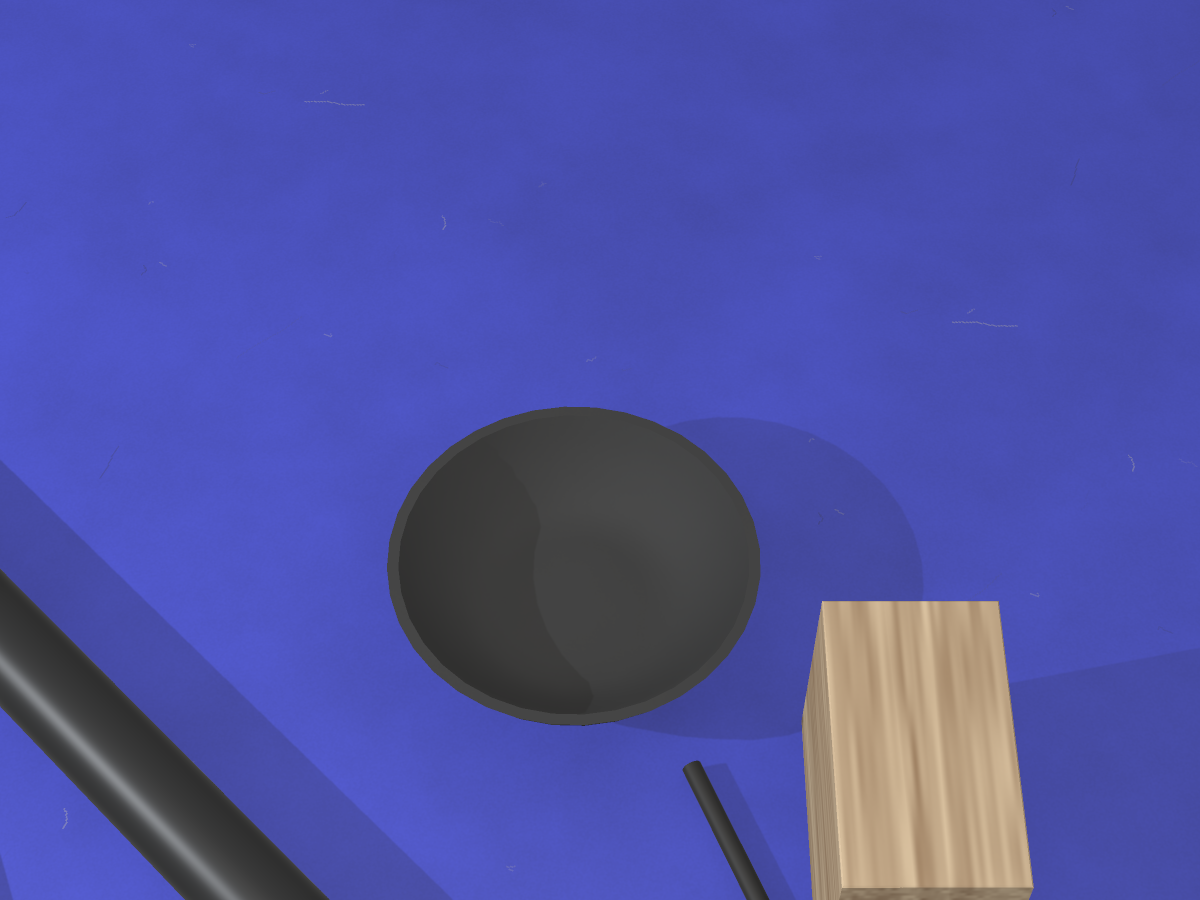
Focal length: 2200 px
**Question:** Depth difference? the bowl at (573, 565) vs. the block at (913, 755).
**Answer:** 9.7 cm.

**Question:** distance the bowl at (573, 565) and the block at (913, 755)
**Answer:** 13.1 cm.

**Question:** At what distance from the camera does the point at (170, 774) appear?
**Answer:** 54.2 cm.

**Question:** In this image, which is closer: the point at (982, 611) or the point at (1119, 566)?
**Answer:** The point at (982, 611).

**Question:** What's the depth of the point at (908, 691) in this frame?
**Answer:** 51.3 cm.

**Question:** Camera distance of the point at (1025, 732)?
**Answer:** 57.7 cm.

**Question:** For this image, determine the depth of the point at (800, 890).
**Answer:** 55.2 cm.

